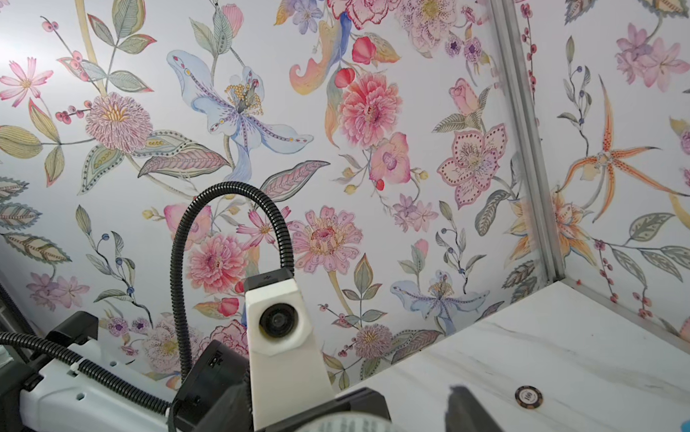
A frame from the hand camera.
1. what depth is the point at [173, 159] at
Approx. 24.4 in.
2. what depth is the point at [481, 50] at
Approx. 26.7 in.
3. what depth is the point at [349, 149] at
Approx. 26.6 in.
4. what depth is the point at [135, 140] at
Approx. 23.7 in.
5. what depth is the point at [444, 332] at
Approx. 32.2 in.
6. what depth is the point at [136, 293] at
Approx. 26.0 in.
